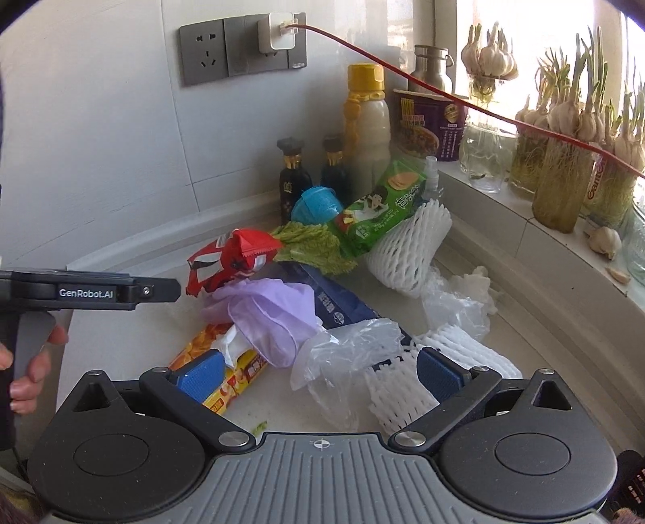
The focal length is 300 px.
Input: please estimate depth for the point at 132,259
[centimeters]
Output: Approximately 39.5 cm.
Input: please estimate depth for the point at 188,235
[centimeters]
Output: Approximately 42.2 cm.
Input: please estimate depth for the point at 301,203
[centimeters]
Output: Approximately 36.4 cm.
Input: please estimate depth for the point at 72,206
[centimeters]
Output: Approximately 31.4 cm.
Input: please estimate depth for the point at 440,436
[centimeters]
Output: Approximately 5.7 cm.
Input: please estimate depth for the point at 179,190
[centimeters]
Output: Approximately 38.9 cm.
